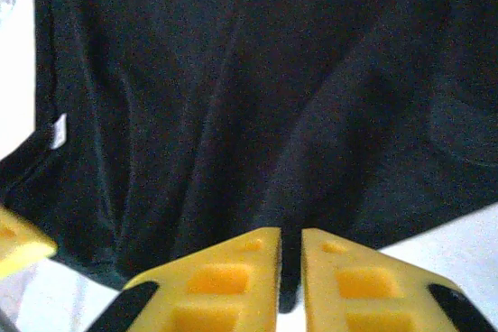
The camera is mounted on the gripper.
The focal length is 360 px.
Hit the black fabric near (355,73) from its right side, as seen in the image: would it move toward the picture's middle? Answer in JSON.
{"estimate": "yes"}
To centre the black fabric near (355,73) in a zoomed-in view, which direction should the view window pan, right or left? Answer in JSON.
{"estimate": "right"}
